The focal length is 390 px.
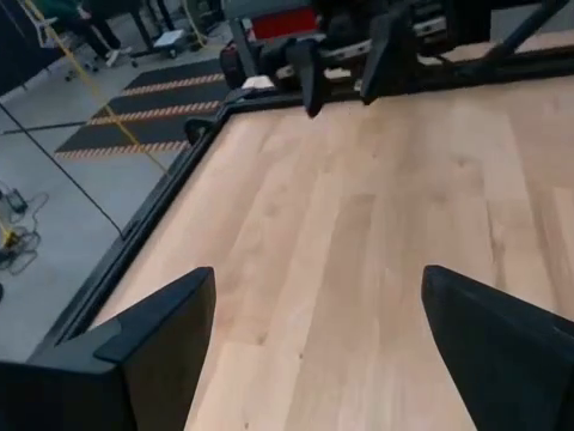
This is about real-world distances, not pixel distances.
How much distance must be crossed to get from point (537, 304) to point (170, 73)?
414.0 centimetres

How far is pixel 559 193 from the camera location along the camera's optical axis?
0.478 metres

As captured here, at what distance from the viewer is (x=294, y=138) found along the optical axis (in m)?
0.734

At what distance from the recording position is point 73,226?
2.316 metres

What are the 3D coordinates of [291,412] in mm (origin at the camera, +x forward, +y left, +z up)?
(367, -4, -188)

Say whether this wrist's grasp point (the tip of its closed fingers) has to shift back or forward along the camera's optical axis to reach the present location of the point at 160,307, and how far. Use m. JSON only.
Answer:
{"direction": "back", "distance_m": 0.033}

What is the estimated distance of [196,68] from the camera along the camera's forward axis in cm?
381.6

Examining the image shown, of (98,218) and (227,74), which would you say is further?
(227,74)

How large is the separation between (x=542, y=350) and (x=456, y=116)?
2.158 ft

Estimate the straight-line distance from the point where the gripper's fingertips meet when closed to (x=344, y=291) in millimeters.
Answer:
356

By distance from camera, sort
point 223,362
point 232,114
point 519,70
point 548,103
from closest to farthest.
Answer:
point 223,362 < point 548,103 < point 519,70 < point 232,114

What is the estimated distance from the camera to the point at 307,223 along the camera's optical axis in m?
0.554

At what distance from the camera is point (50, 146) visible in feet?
11.077

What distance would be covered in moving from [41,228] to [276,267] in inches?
96.43

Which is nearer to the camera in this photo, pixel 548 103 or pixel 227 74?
pixel 548 103

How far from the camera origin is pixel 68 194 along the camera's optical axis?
2.648 m

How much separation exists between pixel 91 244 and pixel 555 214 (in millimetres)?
2186

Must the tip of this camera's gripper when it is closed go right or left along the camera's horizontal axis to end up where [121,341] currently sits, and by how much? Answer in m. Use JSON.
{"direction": "left", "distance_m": 0.034}

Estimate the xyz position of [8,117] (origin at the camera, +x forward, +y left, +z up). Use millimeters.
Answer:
(4232, 3122, 1095)

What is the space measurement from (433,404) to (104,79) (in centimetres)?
498.1

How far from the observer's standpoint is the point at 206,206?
25.49 inches

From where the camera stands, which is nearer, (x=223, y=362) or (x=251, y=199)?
(x=223, y=362)

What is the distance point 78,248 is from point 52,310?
42.6 cm

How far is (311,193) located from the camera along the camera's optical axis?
0.601 m

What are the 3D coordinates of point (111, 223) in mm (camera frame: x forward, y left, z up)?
(2228, 1024, -45)

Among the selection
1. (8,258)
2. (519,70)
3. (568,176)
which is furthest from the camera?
(8,258)

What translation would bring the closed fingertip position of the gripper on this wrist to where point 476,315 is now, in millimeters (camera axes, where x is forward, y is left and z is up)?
(-28, -33, -1)
